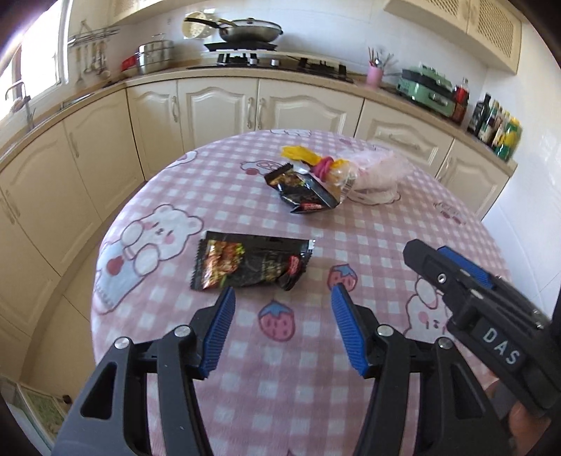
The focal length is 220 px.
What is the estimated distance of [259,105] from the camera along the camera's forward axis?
0.752 meters

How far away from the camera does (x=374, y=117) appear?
2.187 ft

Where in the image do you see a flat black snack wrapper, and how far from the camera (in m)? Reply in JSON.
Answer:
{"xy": [251, 262], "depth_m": 0.166}

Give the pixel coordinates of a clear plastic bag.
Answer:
(371,172)

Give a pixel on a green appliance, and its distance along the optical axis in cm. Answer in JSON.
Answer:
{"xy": [425, 87], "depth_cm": 59.0}

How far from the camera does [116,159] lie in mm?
909

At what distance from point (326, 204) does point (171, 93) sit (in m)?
1.010

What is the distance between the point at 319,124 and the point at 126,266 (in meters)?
0.803

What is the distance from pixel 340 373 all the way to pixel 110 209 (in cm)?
139.8

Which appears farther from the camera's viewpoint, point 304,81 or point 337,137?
point 304,81

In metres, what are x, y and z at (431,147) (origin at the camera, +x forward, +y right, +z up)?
(0.660, 0.596, 0.347)

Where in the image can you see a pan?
(249, 31)

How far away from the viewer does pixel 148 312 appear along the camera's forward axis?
0.438 feet

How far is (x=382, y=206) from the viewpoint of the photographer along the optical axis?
25.5cm

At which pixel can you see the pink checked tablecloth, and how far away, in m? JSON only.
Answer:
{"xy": [245, 344], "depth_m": 0.131}

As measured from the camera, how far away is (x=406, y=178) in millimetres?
322

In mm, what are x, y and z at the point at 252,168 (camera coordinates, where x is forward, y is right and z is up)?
(276, -40, 88)

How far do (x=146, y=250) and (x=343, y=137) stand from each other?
39.7cm

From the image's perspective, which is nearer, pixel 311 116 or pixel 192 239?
pixel 192 239

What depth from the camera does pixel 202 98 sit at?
767 mm

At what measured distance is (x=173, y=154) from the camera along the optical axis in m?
1.030

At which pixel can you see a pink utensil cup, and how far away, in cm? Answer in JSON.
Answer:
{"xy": [374, 75], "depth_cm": 81.9}

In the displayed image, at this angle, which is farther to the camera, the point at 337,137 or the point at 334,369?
the point at 337,137
